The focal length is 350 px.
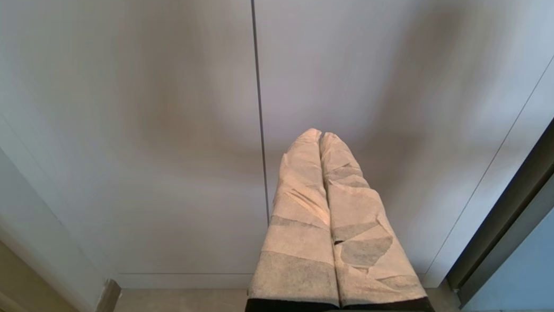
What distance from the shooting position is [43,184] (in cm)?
68.9

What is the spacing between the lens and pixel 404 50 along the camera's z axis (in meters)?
0.510

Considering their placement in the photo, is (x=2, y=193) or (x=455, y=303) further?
(x=455, y=303)

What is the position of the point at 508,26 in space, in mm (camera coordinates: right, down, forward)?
(325, -182, 484)

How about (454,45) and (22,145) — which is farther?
(22,145)

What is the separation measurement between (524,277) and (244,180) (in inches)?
29.64

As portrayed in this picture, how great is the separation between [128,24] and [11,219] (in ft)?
1.429

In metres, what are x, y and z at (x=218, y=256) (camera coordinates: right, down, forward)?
(-0.157, 0.262, 0.912)

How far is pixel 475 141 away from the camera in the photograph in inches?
25.15

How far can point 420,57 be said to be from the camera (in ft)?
1.698

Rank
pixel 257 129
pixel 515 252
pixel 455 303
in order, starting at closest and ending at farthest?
1. pixel 257 129
2. pixel 515 252
3. pixel 455 303

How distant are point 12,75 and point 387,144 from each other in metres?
0.611

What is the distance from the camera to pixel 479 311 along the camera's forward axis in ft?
3.294

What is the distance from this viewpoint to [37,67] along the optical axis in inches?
20.30

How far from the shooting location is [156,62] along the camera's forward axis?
1.698 feet

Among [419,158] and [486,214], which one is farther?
[486,214]

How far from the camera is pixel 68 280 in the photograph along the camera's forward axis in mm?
801

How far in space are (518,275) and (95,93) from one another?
1.011 m

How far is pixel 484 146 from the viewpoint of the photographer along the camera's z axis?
64.8cm

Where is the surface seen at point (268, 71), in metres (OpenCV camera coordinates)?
(-0.015, -0.128, 0.534)

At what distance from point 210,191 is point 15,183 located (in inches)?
13.75

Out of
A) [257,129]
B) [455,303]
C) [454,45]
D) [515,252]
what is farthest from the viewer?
[455,303]

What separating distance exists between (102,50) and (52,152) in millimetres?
247
